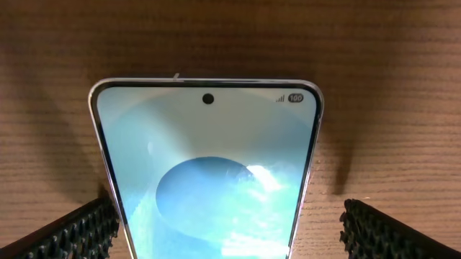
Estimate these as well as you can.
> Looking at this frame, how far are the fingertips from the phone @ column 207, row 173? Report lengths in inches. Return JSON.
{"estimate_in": 1.0}
